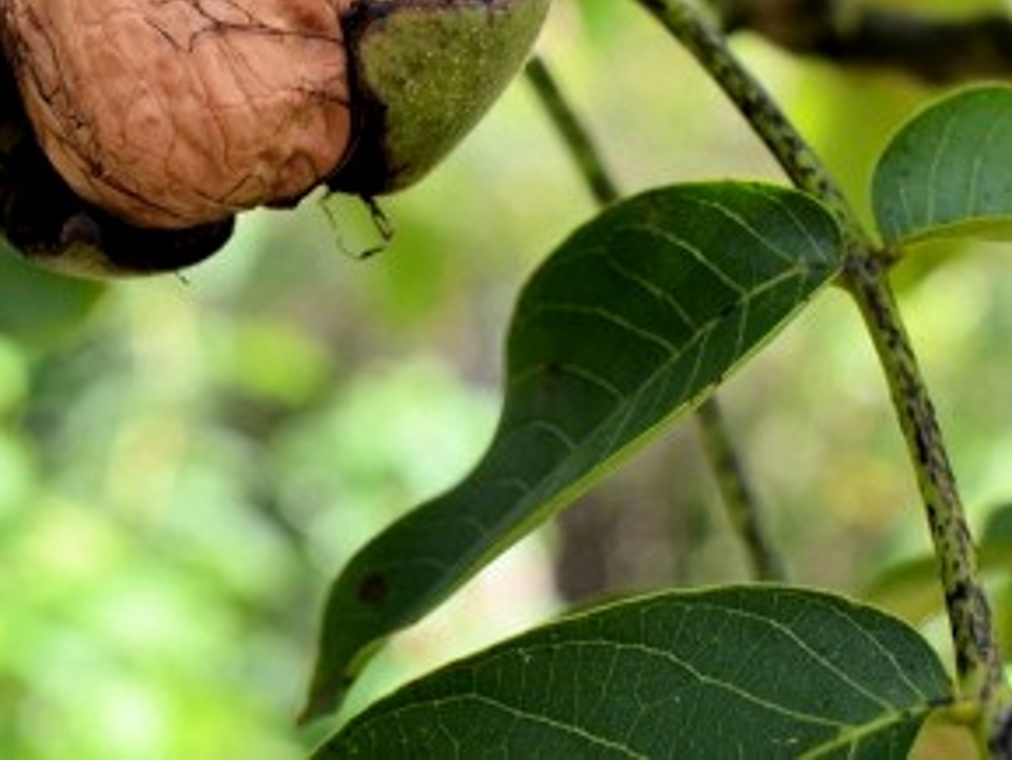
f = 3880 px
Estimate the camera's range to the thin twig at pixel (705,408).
Close to 33.2 cm.

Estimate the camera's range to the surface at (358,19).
Close to 28.5 cm.

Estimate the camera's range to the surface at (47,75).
Close to 28.3 cm.

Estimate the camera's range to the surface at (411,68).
Close to 28.4 cm.

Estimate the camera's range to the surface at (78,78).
Close to 28.1 cm.

